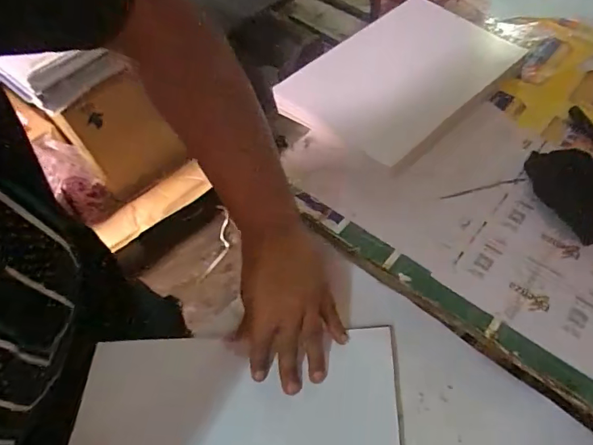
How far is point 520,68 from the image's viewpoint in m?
0.59

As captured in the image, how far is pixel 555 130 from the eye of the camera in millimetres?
535

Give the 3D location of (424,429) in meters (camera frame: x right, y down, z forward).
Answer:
(0.121, 0.195, 0.409)

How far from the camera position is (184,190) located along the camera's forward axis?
60.03 inches

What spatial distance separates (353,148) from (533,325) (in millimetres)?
301

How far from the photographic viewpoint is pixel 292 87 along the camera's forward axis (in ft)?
2.07

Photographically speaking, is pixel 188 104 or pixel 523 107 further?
pixel 523 107

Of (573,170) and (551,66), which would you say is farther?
(551,66)

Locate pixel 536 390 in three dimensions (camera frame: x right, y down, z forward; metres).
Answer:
(0.230, 0.161, 0.398)

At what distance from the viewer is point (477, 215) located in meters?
0.48

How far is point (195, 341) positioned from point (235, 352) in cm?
4.2

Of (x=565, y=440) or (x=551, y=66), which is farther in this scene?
(x=551, y=66)

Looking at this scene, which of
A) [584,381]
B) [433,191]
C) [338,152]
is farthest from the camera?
[338,152]

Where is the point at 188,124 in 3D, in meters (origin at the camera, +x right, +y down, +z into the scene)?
(-0.091, -0.086, 0.414)

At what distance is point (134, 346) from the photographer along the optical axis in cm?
49.0

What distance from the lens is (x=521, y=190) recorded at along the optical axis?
1.619ft

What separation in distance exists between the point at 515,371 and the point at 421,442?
0.12 m

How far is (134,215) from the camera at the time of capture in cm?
146.8

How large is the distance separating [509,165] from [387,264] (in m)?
0.20

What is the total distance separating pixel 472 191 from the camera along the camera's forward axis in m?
0.51

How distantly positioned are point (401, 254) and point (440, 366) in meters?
0.12

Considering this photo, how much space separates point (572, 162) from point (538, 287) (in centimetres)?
16.2

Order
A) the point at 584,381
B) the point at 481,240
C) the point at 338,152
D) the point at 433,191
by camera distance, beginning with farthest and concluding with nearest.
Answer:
the point at 338,152 → the point at 433,191 → the point at 481,240 → the point at 584,381
